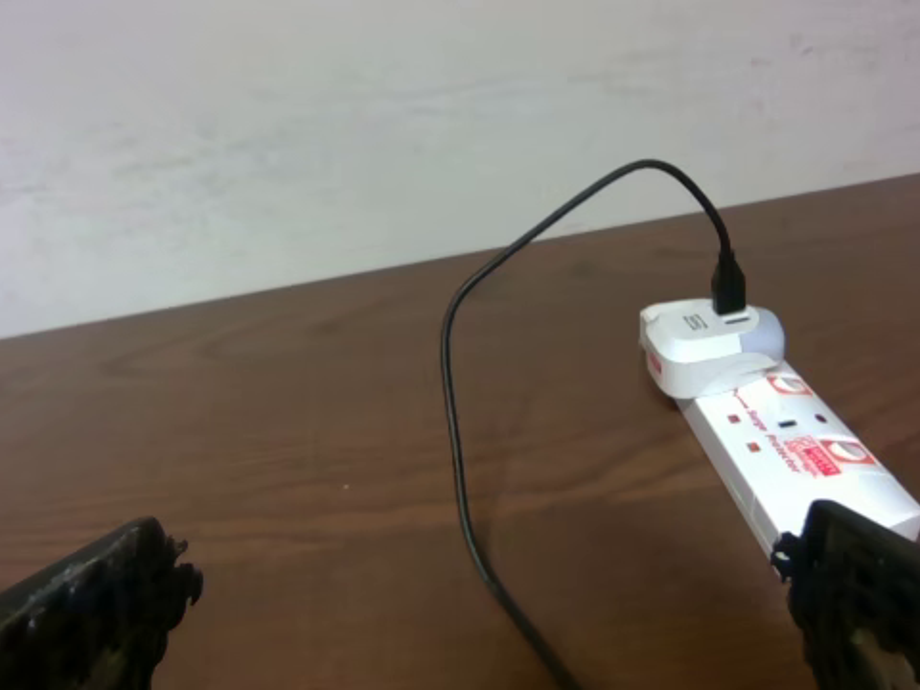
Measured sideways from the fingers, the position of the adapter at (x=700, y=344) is 0.119 meters to the right.
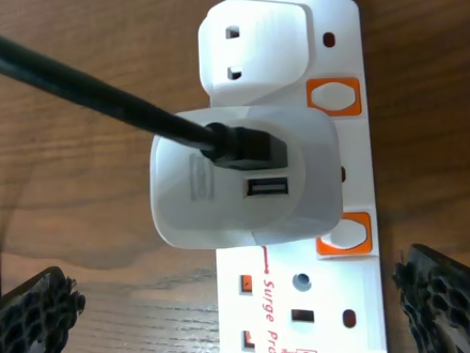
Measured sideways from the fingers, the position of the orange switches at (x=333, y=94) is 0.045 meters to the right.
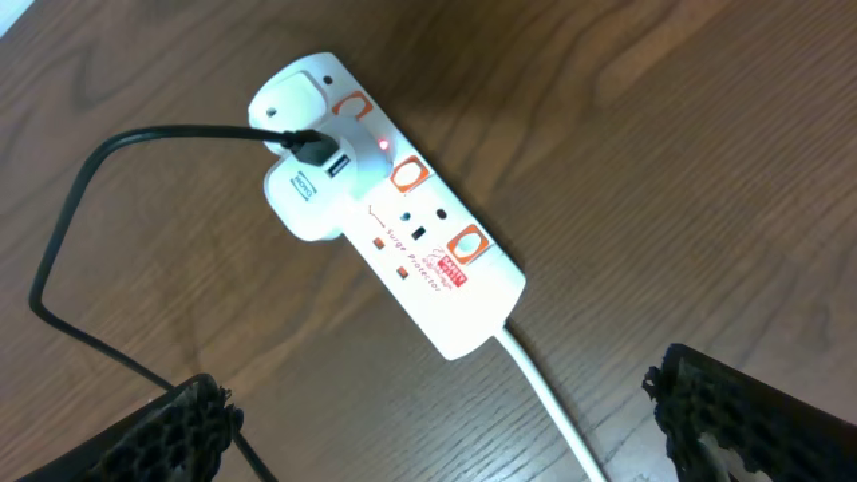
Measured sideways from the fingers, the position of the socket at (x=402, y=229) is 0.014 meters to the left.
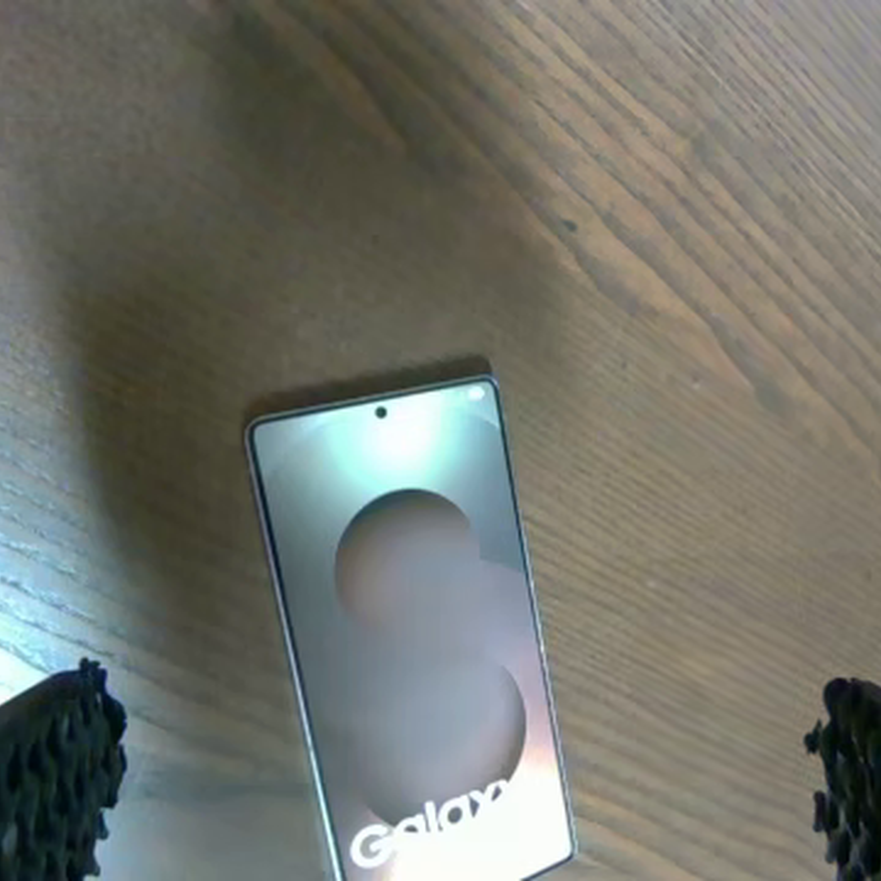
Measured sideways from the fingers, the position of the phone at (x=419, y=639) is 0.019 meters to the left.
